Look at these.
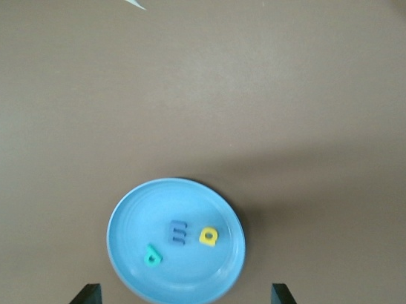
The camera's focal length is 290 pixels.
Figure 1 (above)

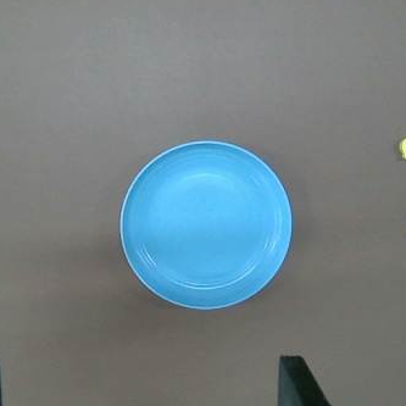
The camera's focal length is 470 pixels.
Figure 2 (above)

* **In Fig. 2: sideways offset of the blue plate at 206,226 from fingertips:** 5.2 cm to the right
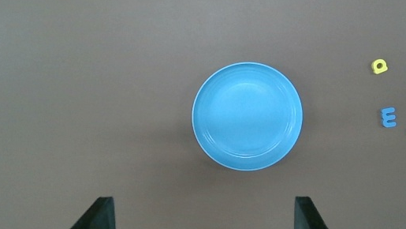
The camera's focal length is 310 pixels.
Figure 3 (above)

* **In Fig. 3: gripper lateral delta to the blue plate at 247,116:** 5.2 cm to the right
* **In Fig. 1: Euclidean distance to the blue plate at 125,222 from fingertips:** 27.2 cm
